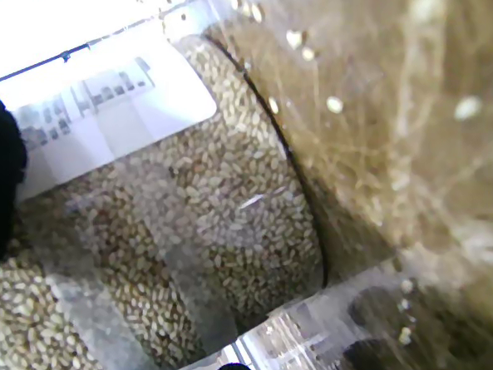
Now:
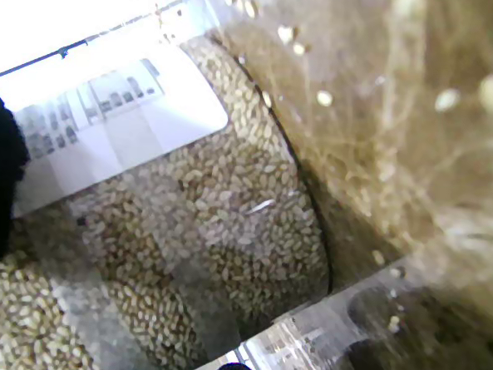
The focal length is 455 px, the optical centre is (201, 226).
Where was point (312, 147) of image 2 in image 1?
[320, 154]
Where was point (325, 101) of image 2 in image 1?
[335, 108]
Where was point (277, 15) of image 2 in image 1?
[285, 19]
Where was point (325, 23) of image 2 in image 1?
[336, 28]
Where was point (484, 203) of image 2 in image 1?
out of view
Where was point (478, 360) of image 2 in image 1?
out of view
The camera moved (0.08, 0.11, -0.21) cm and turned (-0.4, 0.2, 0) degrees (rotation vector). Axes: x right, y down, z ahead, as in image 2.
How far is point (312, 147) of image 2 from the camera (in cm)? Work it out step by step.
In image 1: (320, 154)
Lens distortion: small
Corrected for the turn = (320, 154) rotated by (0.4, -0.2, 0) degrees = (318, 151)
Shift in x = 318 − 312 = 6 px, too small to triangulate
Depth by eye ≈ 8.7 cm
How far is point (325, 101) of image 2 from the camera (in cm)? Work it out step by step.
In image 1: (335, 108)
Lens distortion: small
Corrected for the turn = (335, 108) rotated by (0.4, -0.2, 0) degrees = (334, 105)
Shift in x = 334 − 325 = 9 px, too small to triangulate
Depth by eye ≈ 7.3 cm
